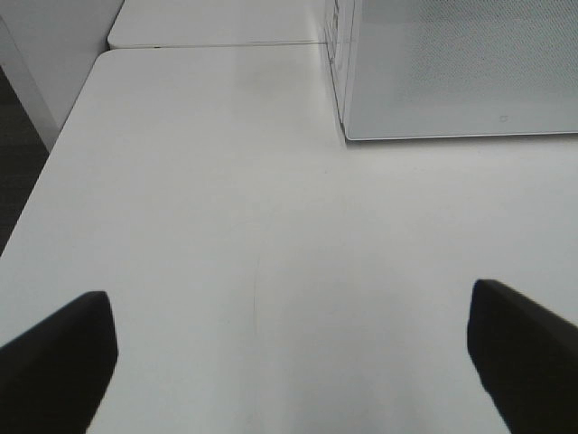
the spot at [191, 56] camera depth = 26.8 inches
which nearer the spot at [570, 344] or the spot at [260, 344] = the spot at [570, 344]
the spot at [152, 152] distance from lens = 21.0 inches
the spot at [476, 131]–the spot at [260, 344] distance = 13.9 inches
direct distance the spot at [199, 218]–the spot at [570, 344] = 15.9 inches
sensor-to-spot at [476, 131] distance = 20.7 inches
the spot at [191, 56] to the spot at [228, 135] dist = 7.9 inches
